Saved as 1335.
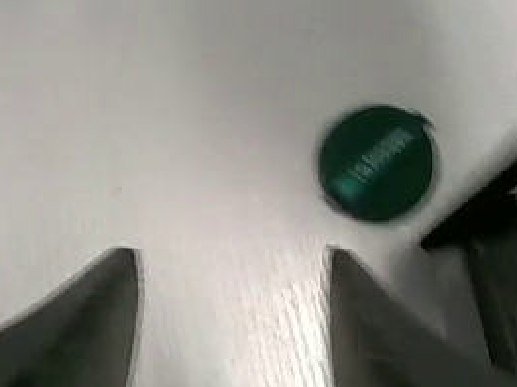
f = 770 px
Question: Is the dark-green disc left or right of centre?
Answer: right

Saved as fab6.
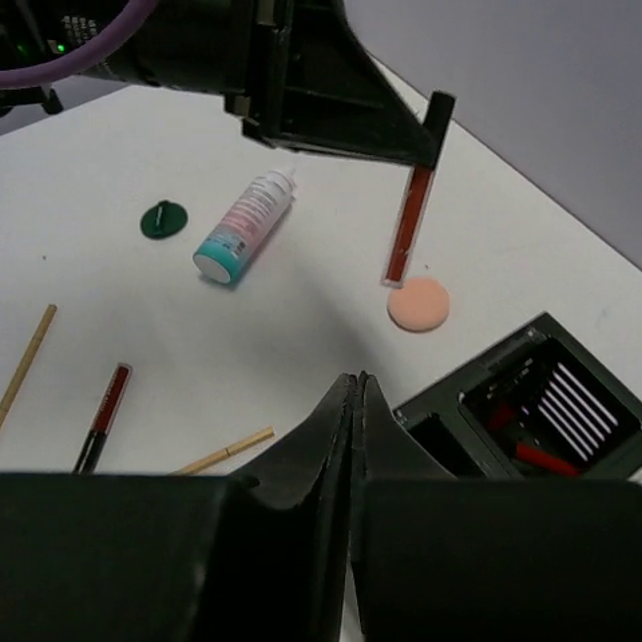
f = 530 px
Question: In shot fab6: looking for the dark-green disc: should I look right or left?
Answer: left

